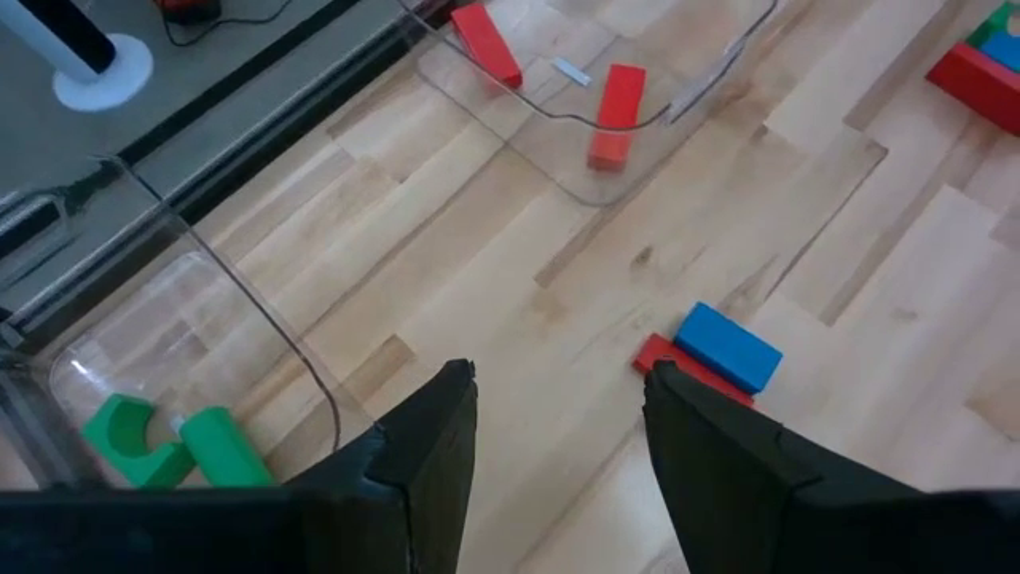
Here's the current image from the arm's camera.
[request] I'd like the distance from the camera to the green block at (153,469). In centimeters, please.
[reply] 30.5 cm
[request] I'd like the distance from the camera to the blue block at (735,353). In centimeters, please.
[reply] 31.7 cm
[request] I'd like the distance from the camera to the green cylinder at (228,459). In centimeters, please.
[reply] 30.6 cm
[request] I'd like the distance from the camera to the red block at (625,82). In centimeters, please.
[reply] 40.7 cm
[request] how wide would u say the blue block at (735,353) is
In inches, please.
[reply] 1.3 in
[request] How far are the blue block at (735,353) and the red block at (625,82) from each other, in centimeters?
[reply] 22.8 cm
